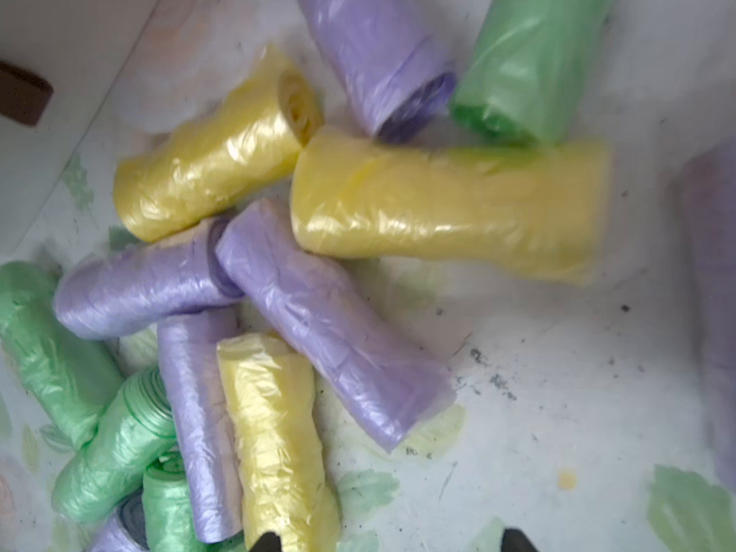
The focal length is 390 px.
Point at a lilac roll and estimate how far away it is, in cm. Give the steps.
Location: (191, 334)
Edge pixels: (197, 313), (203, 542)
Size in the image = √((203 − 197)² + (542 − 313)²) = 229 px
Physical size ≈ 10.1 cm
Depth = focal length × physical size ÷ size in the image = 390 × 10.1 ÷ 229 = 17.2 cm
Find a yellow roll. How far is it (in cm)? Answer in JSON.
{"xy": [233, 150], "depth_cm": 14.9}
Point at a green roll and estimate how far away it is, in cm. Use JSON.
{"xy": [69, 373], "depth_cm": 20.9}
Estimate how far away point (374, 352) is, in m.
0.144
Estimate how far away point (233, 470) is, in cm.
17.9
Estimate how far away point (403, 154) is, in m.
0.133
